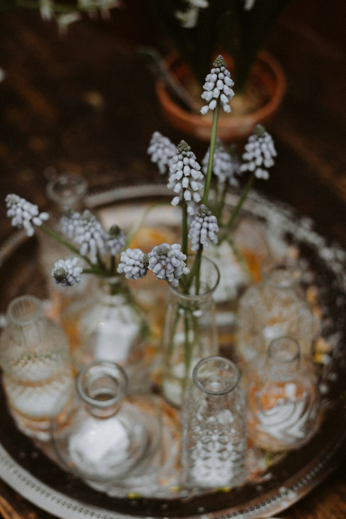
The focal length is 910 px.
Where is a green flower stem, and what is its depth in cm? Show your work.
Location: (211, 155)
Edge pixels: (205, 205), (217, 101)
Apparent size = √((217 − 205)² + (205 − 101)²) = 105 px
Actual size ≈ 7.1 cm
Distance from the camera = focal length × actual size ÷ apparent size = 910 × 7.1 ÷ 105 = 61.5 cm
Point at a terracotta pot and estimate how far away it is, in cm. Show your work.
Location: (233, 121)
Edge pixels: (163, 111), (284, 91)
Apparent size = √((284 − 163)² + (111 − 91)²) = 123 px
Actual size ≈ 12.6 cm
Distance from the camera = focal length × actual size ÷ apparent size = 910 × 12.6 ÷ 123 = 93.2 cm
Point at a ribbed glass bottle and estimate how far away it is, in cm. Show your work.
Location: (214, 426)
Edge pixels: (212, 487), (216, 356)
Apparent size = √((216 − 212)² + (487 − 356)²) = 131 px
Actual size ≈ 10.2 cm
Distance from the camera = focal length × actual size ÷ apparent size = 910 × 10.2 ÷ 131 = 70.9 cm
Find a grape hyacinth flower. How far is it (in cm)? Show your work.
Location: (185, 177)
Edge pixels: (182, 140), (189, 214)
Apparent size = √((189 − 182)² + (214 − 140)²) = 74 px
Actual size ≈ 4.9 cm
Distance from the camera = focal length × actual size ÷ apparent size = 910 × 4.9 ÷ 74 = 60.3 cm
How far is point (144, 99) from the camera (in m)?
1.073
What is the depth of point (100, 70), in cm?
110.8
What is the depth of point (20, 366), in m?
0.747
